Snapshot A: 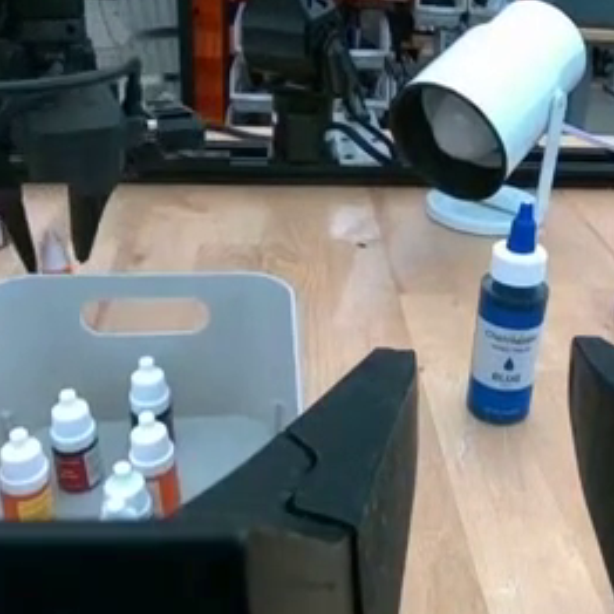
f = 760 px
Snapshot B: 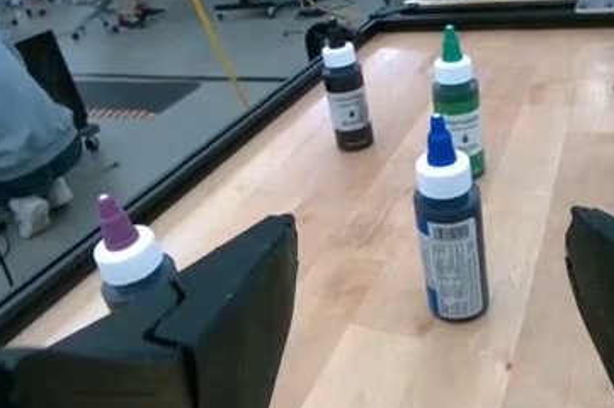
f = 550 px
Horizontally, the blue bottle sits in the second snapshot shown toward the right.
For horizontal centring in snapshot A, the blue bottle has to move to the left.
